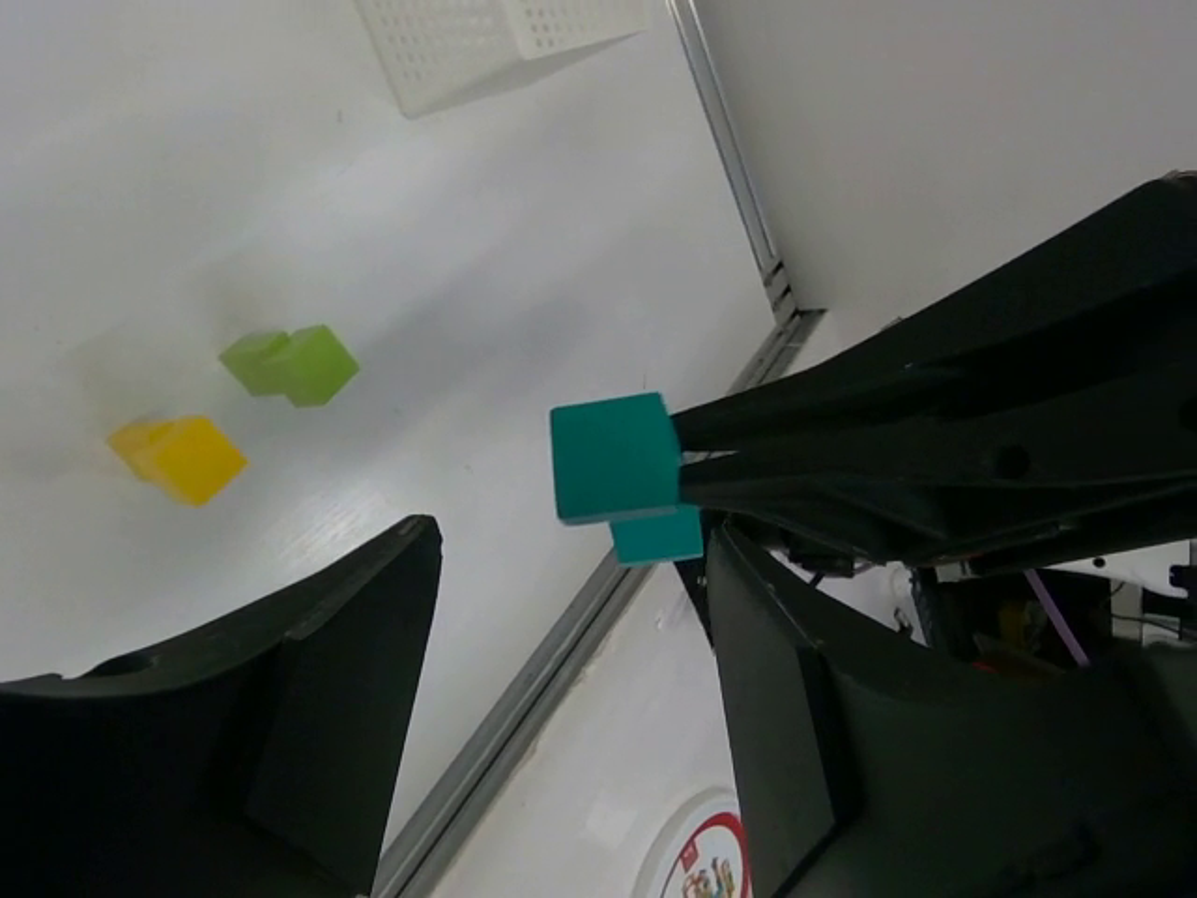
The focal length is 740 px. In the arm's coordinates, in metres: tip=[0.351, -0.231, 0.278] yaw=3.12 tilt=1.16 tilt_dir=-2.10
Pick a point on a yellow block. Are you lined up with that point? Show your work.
Yellow block: at (184, 457)
Spot straight below the gripper: (146, 508)
Offset right in the picture ≈ -0.009 m (as if seen from straight overhead; perspective puts the point's pixel right of the landing spot)
Offset up in the picture ≈ 0.021 m
Picture right, in the arm's axes = (cos(yaw), sin(yaw)) = (cos(3.12), sin(3.12)) = (-1.000, 0.022)
Picture up, in the arm's axes = (-sin(yaw), cos(yaw)) = (-0.022, -1.000)
Move = offset right × picture right + offset up × picture up = -0.009 × (-1.000, 0.022) + 0.021 × (-0.022, -1.000) = (0.009, -0.021) m
New position = tip + move = (0.351, -0.231) + (0.009, -0.021) = (0.360, -0.252) m
Length of the move = √(0.009² + (-0.021)²) = 0.023 m
Lined up (within 0.02 m)? 0.023 ≥ 0.02, so no
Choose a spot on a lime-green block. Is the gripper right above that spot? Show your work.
Lime-green block: at (313, 365)
Spot straight below the gripper: (146, 508)
Offset right in the picture ≈ 0.039 m
Offset up in the picture ≈ 0.061 m
Picture right, in the arm's axes = (cos(yaw), sin(yaw)) = (cos(3.12), sin(3.12)) = (-1.000, 0.022)
Picture up, in the arm's axes = (-sin(yaw), cos(yaw)) = (-0.022, -1.000)
Move = offset right × picture right + offset up × picture up = 0.039 × (-1.000, 0.022) + 0.061 × (-0.022, -1.000) = (-0.040, -0.060) m
New position = tip + move = (0.351, -0.231) + (-0.040, -0.060) = (0.311, -0.291) m
Length of the move = √((-0.040)² + (-0.060)²) = 0.072 m
Lined up (within 0.02 m)? 0.072 ≥ 0.02, so no
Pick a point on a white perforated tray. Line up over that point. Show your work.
White perforated tray: at (446, 51)
Spot straight below the gripper: (146, 508)
Offset right in the picture ≈ 0.114 m
Offset up in the picture ≈ 0.238 m
Picture right, in the arm's axes = (cos(yaw), sin(yaw)) = (cos(3.12), sin(3.12)) = (-1.000, 0.022)
Picture up, in the arm's axes = (-sin(yaw), cos(yaw)) = (-0.022, -1.000)
Move = offset right × picture right + offset up × picture up = 0.114 × (-1.000, 0.022) + 0.238 × (-0.022, -1.000) = (-0.119, -0.235) m
New position = tip + move = (0.351, -0.231) + (-0.119, -0.235) = (0.232, -0.466) m
Length of the move = √((-0.119)² + (-0.235)²) = 0.263 m
Lined up to begin with (within 0.02 m)? 0.263 ≥ 0.02, so no
